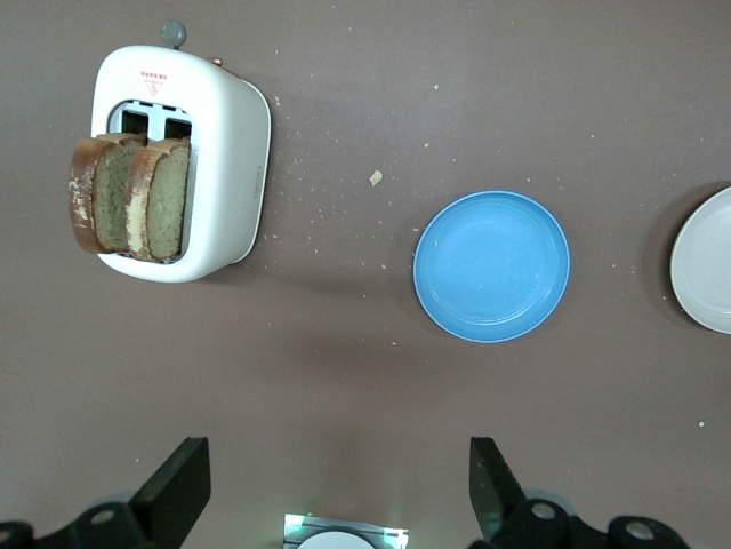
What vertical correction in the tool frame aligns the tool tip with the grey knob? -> 26.8 cm up.
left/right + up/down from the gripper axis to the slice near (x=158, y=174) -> 16.6 cm to the left, 13.1 cm up.
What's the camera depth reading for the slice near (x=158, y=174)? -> 36.6 cm.
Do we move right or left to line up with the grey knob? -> Left.
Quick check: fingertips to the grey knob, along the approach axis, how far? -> 26.9 cm.
